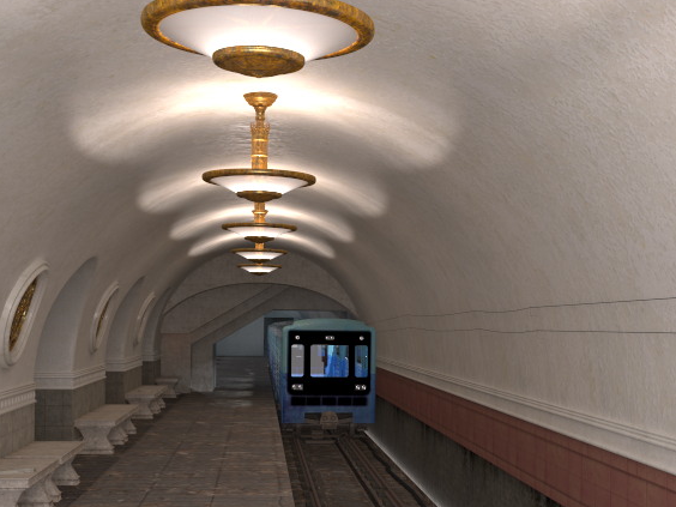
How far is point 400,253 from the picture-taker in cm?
1627

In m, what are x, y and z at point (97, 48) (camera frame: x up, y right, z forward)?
(1.34, -1.57, 7.19)

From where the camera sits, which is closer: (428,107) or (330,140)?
(428,107)

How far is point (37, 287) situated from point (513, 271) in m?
5.27

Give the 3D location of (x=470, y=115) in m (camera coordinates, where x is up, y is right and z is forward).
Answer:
(1.04, 1.01, 8.09)

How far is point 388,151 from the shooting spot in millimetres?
10837

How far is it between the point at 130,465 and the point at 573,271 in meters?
8.16

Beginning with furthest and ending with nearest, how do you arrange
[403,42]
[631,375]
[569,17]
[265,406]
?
[265,406]
[631,375]
[403,42]
[569,17]

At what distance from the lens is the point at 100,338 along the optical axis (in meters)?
17.9

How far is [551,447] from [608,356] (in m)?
2.10

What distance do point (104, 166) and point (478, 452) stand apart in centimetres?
612

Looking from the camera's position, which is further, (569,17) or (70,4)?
(70,4)

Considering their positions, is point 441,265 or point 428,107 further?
point 441,265

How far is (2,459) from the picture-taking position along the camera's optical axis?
11331 millimetres

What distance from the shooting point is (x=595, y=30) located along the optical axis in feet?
17.9

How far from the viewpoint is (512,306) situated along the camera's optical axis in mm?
11209

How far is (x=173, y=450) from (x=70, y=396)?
1804 mm

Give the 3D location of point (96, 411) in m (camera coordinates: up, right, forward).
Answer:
(-2.61, -3.97, 17.59)

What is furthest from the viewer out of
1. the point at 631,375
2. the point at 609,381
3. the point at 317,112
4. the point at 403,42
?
the point at 317,112

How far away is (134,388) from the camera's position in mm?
23626

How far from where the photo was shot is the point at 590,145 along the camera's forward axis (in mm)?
6769

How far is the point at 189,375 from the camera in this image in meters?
30.0

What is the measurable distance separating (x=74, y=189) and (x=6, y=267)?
1009mm
